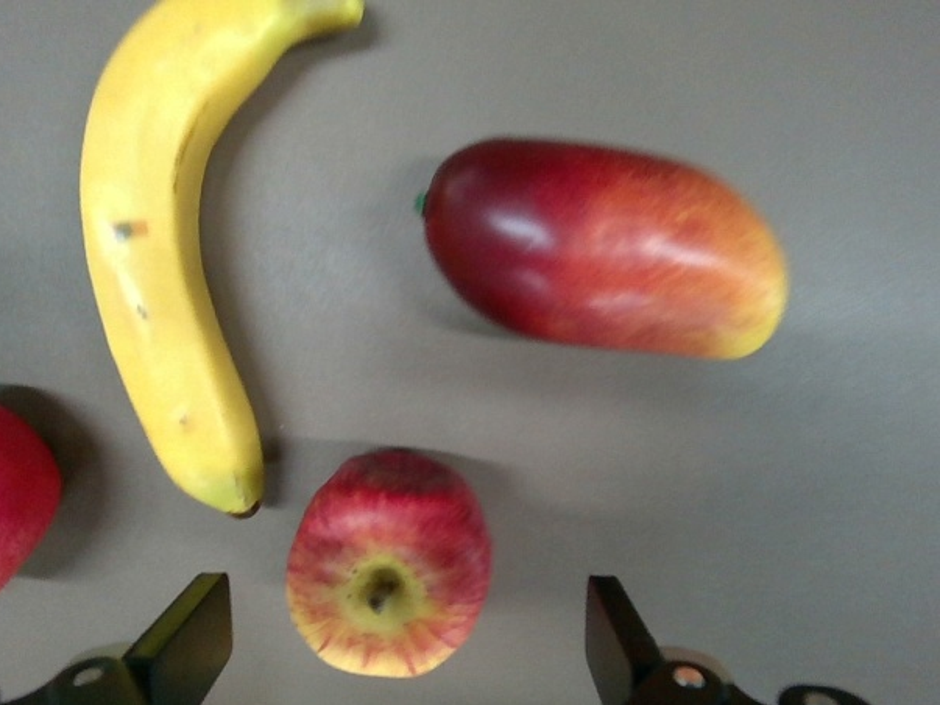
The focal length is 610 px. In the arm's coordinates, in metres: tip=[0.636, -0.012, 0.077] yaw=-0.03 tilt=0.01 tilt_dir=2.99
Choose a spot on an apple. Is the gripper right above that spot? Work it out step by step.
Apple: pixel (387, 577)
Spot straight below the gripper: (412, 581)
Offset right in the image: about -0.008 m
Offset up in the image: about 0.000 m
Image right, in the arm's axes = (cos(yaw), sin(yaw)) = (cos(-0.03), sin(-0.03)) = (1.000, -0.030)
Image up, in the arm's axes = (-sin(yaw), cos(yaw)) = (0.030, 1.000)
Move = offset right * image right + offset up * image up = -0.008 * (1.000, -0.030) + 0.000 * (0.030, 1.000) = (-0.008, 0.000) m
Target = tip + move = (0.636, -0.012) + (-0.008, 0.000) = (0.628, -0.012) m
Length of the move = sqrt((-0.008)^2 + 0.000^2) = 0.008 m
Lined up (within 0.02 m)? 0.008 < 0.02, so yes
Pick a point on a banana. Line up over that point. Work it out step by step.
Banana: pixel (194, 58)
Spot straight below the gripper: (412, 581)
Offset right in the image: about -0.068 m
Offset up in the image: about 0.163 m
Image right, in the arm's axes = (cos(yaw), sin(yaw)) = (cos(-0.03), sin(-0.03)) = (1.000, -0.030)
Image up, in the arm's axes = (-sin(yaw), cos(yaw)) = (0.030, 1.000)
Move = offset right * image right + offset up * image up = -0.068 * (1.000, -0.030) + 0.163 * (0.030, 1.000) = (-0.063, 0.165) m
Target = tip + move = (0.636, -0.012) + (-0.063, 0.165) = (0.573, 0.153) m
Length of the move = sqrt((-0.063)^2 + 0.165^2) = 0.177 m
Lined up before moving (within 0.02 m)? 0.177 >= 0.02, so no
